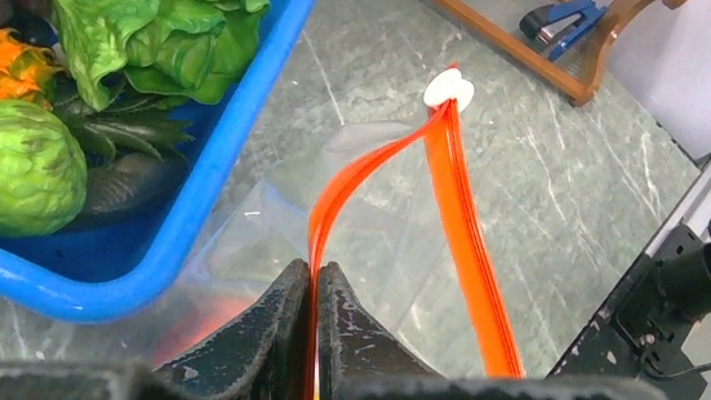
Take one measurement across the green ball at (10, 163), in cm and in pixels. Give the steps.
True span ≈ 6.8 cm
Opposite edges: (10, 101), (10, 236)
Span in the image = 236 − 101 = 135 px
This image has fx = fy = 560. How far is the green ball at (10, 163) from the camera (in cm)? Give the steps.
Depth = focal length × true span ÷ span in the image = 560 × 6.8 ÷ 135 = 28.2 cm
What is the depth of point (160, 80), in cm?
36.3
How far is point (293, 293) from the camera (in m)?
0.11
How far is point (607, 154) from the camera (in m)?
0.66
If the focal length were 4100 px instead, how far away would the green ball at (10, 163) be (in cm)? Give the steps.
Depth = focal length × true span ÷ span in the image = 4100 × 6.8 ÷ 135 = 206.5 cm
